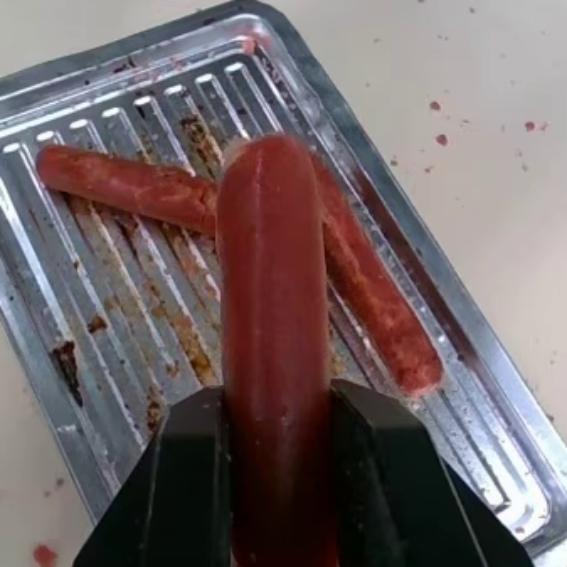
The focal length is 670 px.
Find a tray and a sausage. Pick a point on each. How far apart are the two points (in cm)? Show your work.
Tray: pixel (108, 298), depth ≈ 20.3 cm
Sausage: pixel (164, 194), depth ≈ 20.1 cm
Difference across the image ≈ 3.6 cm
Depth difference = 20.3 − 20.1 = 0.2 cm
Distance = √(difference across the image² + depth difference²) = √(3.6² + 0.2²) = 3.6 cm
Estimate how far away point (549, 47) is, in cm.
25.0
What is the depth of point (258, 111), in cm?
22.7
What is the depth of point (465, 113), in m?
0.239
